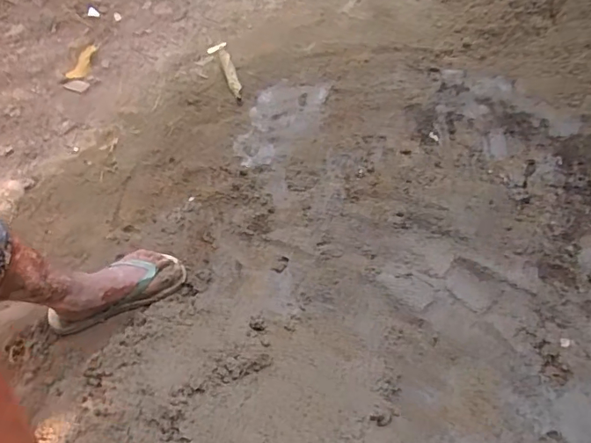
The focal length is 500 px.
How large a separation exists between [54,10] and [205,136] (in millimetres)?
755

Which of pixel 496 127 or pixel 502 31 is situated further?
pixel 502 31

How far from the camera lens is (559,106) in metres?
1.254

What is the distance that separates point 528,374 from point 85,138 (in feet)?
3.684

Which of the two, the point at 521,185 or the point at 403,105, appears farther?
the point at 403,105

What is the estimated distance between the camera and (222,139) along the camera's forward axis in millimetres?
1239

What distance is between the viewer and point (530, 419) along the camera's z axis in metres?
0.858

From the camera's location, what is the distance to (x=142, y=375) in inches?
30.69

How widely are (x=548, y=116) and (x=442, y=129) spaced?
0.261 m

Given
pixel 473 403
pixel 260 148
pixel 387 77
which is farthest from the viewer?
pixel 387 77

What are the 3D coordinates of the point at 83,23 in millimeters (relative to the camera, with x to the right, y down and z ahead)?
(-651, -608, 1522)

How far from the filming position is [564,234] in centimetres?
104.3

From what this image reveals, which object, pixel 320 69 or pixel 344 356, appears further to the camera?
pixel 320 69

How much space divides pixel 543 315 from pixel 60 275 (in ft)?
2.901

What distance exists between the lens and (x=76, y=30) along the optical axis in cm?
148.4

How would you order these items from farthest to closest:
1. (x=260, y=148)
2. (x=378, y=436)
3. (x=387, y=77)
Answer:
1. (x=387, y=77)
2. (x=260, y=148)
3. (x=378, y=436)

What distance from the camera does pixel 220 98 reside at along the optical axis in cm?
130.5

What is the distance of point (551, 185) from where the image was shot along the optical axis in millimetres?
1112

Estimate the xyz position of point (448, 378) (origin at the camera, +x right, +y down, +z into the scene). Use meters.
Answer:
(0.279, 0.286, 0.903)

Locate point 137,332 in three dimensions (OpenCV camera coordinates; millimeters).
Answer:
(-271, 191, 852)

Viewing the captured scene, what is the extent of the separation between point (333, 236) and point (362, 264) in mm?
89

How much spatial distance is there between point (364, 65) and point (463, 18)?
33.1 centimetres

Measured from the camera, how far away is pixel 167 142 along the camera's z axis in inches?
48.29
